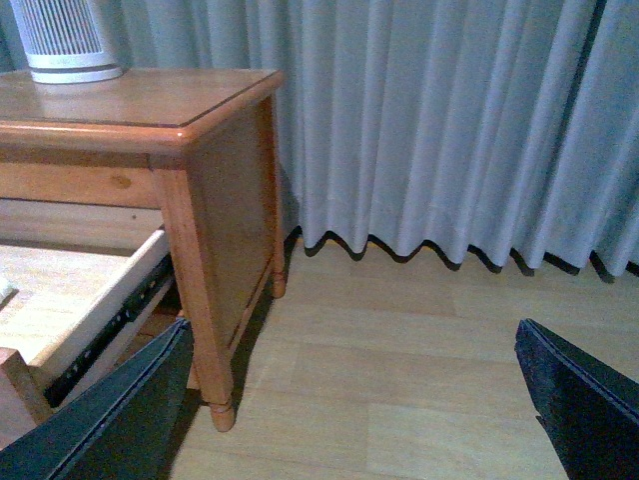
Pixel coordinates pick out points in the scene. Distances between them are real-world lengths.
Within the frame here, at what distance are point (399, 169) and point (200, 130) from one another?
2.159 ft

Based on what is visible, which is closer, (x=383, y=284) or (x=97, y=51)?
(x=97, y=51)

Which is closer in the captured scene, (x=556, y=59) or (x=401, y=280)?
(x=556, y=59)

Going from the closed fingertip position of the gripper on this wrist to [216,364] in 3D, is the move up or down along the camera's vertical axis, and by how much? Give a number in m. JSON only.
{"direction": "down", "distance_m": 0.142}

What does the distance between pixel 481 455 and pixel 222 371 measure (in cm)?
42.6

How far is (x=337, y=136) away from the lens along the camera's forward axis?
0.94 meters

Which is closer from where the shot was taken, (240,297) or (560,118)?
(240,297)

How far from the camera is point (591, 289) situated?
1.02 m

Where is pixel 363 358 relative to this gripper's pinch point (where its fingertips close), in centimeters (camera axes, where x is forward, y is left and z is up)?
(69.5, -8.1, -20.5)

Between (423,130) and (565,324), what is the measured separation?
0.55m

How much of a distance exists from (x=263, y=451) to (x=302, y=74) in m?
0.74

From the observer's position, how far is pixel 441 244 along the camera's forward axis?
1069 mm

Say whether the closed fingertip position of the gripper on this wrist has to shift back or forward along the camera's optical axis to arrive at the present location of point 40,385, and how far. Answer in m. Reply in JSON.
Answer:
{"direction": "forward", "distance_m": 0.182}

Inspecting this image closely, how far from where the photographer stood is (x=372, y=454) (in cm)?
62.2

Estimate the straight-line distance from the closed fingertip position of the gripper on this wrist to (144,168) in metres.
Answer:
0.38

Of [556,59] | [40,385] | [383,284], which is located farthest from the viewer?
[383,284]

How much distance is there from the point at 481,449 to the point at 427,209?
57.5cm

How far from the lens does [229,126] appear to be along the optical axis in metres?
0.51

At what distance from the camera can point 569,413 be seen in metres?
0.08

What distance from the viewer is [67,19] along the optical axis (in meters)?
0.58

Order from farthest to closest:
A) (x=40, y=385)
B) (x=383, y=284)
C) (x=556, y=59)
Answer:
(x=383, y=284) → (x=556, y=59) → (x=40, y=385)

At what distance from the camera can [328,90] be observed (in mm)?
891

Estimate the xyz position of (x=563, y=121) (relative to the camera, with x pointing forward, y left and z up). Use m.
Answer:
(0.873, -0.541, 0.273)

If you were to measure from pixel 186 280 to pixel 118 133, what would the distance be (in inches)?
7.05

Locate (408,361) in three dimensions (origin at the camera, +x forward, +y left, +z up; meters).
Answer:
(0.789, -0.177, -0.232)

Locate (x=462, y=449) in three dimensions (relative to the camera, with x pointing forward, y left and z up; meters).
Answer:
(0.629, -0.228, -0.326)

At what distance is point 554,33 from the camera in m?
0.78
